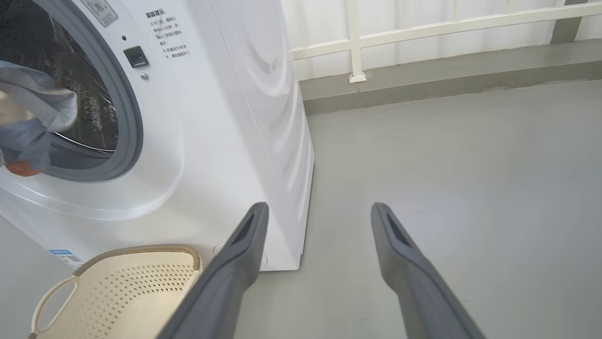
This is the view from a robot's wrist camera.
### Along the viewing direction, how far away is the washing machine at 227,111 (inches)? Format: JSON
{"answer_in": 11.6}

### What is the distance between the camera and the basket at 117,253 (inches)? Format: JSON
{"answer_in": 19.5}

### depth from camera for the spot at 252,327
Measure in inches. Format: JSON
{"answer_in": 17.3}

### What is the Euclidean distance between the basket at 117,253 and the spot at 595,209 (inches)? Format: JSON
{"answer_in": 35.5}

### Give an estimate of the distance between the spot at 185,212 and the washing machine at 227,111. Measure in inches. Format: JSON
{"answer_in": 8.0}

